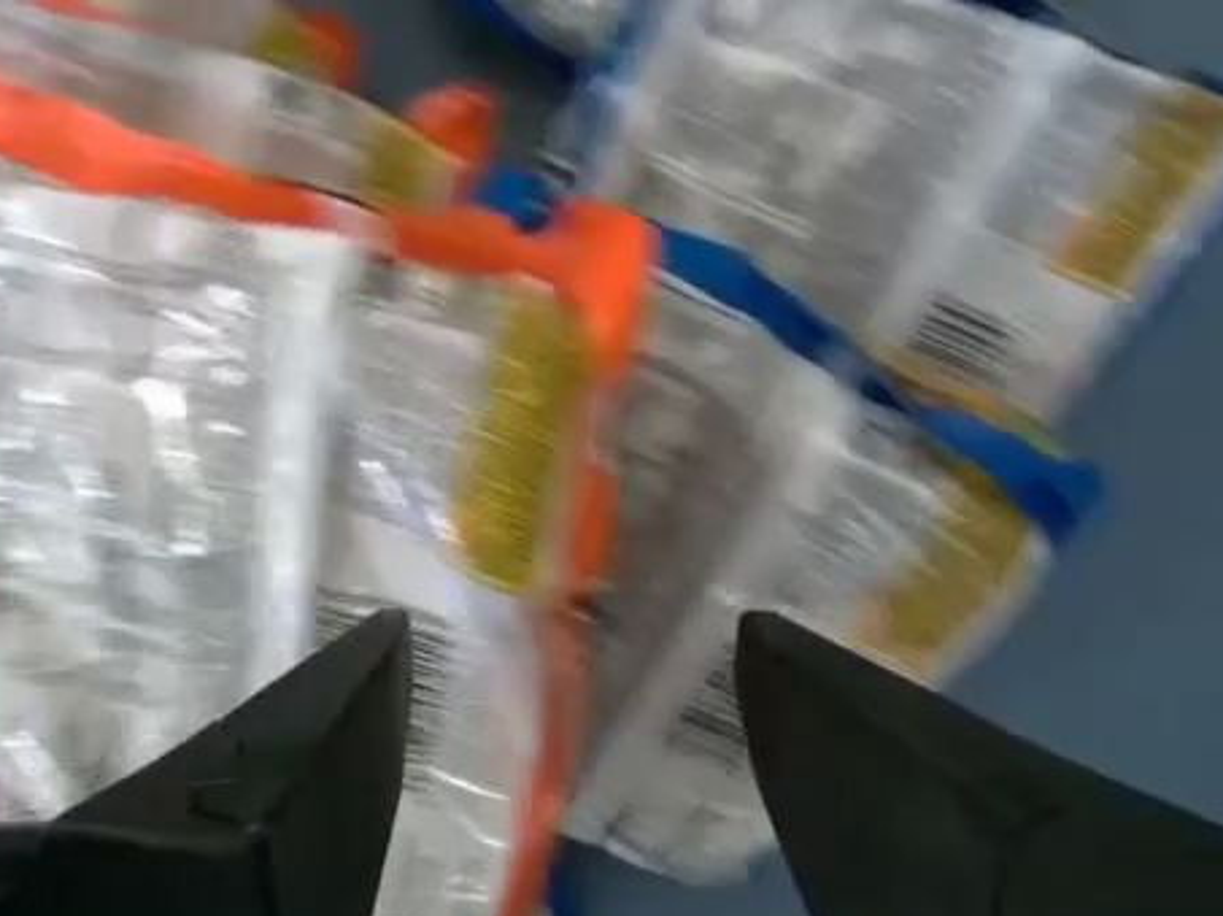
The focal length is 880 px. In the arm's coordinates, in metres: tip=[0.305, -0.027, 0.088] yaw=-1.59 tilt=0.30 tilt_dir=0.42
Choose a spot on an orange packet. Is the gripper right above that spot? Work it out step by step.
Orange packet: pixel (166, 460)
Spot straight below the gripper: (579, 631)
Offset right in the image ≈ -0.057 m
Offset up in the image ≈ 0.023 m
Image right, in the arm's axes = (cos(yaw), sin(yaw)) = (cos(-1.59), sin(-1.59)) = (-0.019, -1.000)
Image up, in the arm's axes = (-sin(yaw), cos(yaw)) = (1.000, -0.019)
Move = offset right × image right + offset up × image up = -0.057 × (-0.019, -1.000) + 0.023 × (1.000, -0.019) = (0.024, 0.057) m
New position = tip + move = (0.305, -0.027) + (0.024, 0.057) = (0.329, 0.030) m
Length of the move = √(0.024² + 0.057²) = 0.062 m
Lined up (within 0.02 m)? 0.062 ≥ 0.02, so no
